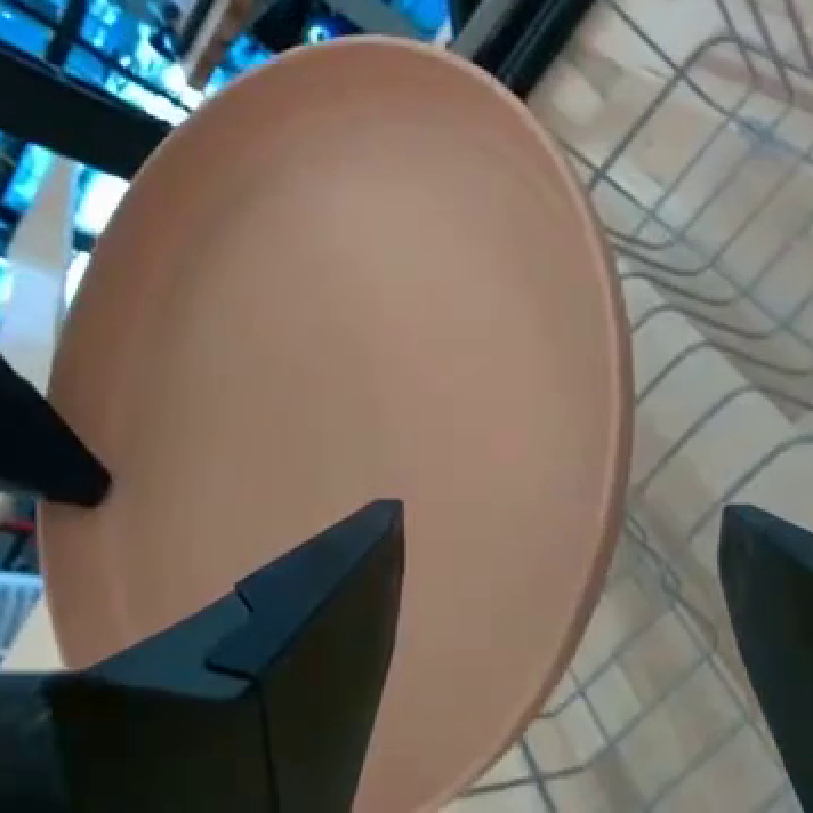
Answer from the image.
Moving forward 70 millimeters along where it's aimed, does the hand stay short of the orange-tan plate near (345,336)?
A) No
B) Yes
B

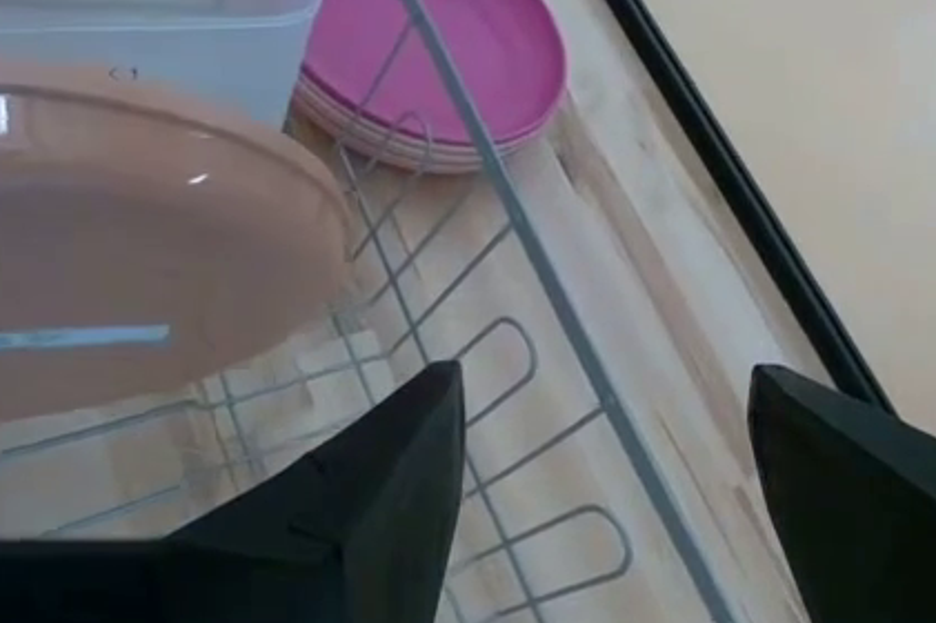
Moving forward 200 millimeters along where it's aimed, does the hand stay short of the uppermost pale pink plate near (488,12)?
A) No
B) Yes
B

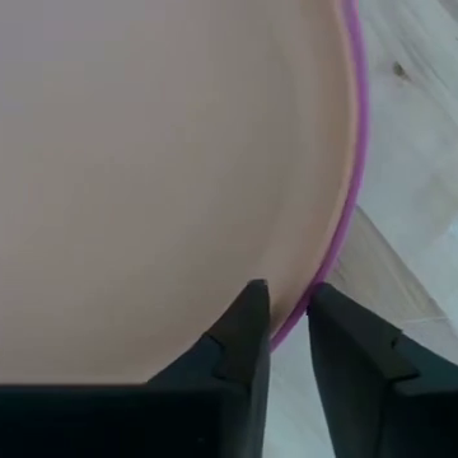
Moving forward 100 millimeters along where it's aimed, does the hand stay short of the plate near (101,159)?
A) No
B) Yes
A

